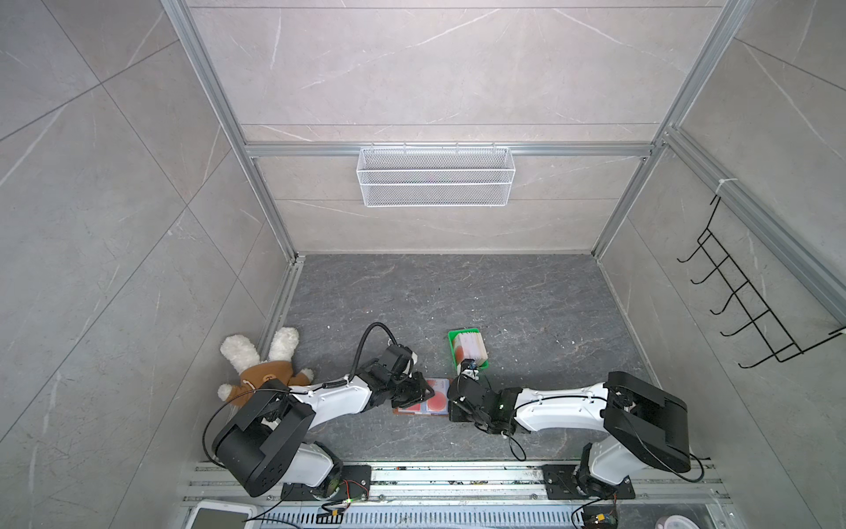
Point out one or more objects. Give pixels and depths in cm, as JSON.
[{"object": "white tablet device", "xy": [207, 513], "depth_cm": 67.3}, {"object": "black wire hook rack", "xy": [784, 345], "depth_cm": 59.1}, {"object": "white wire mesh basket", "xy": [383, 183], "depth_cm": 95.6}, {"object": "aluminium front rail", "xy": [391, 483], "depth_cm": 76.3}]
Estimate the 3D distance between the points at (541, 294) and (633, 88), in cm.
63.0
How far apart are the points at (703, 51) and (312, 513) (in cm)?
140.2
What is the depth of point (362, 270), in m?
1.187
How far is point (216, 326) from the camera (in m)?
0.835
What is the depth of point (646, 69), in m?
0.798
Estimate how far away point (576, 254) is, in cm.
125.4
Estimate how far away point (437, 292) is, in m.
1.114
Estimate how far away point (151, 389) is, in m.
0.651
